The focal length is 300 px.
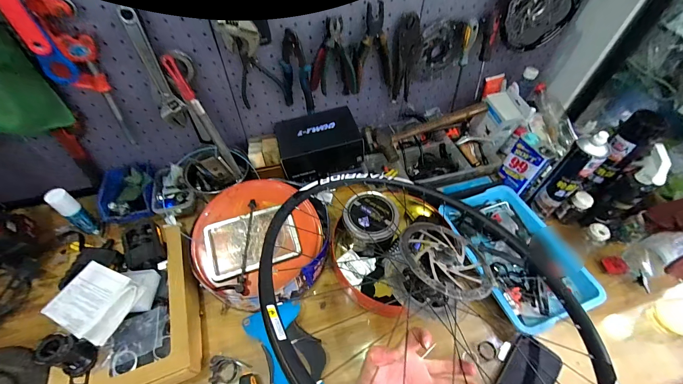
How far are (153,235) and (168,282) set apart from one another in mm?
113

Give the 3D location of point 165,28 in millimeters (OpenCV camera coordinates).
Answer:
(-341, -316, 575)

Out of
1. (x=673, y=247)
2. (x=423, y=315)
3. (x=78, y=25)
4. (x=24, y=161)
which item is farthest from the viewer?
(x=24, y=161)

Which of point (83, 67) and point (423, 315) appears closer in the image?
point (423, 315)

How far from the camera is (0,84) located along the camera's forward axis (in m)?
0.54

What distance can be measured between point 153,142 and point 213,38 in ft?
1.09

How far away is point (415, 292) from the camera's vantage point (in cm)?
50.1

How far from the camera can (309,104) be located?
0.72 meters

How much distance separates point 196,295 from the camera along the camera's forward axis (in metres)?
0.64

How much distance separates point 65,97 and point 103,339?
0.50 metres

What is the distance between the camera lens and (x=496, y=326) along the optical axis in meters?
0.61

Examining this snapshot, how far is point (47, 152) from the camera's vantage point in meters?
0.73

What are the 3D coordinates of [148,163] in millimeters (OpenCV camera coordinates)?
(-523, -78, 807)

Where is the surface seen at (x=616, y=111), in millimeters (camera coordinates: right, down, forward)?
(708, -208, 768)

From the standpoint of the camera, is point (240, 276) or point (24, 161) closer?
point (240, 276)

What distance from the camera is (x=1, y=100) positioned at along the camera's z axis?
0.56m

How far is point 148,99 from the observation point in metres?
0.68

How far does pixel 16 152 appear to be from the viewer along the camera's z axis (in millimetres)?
700

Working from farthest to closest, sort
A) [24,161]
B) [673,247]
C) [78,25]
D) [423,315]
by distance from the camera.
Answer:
[24,161], [673,247], [78,25], [423,315]

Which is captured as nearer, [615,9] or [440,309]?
[440,309]

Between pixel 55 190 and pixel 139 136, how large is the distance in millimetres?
205

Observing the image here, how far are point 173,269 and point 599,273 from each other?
3.139 ft

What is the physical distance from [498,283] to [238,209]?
1.984 ft
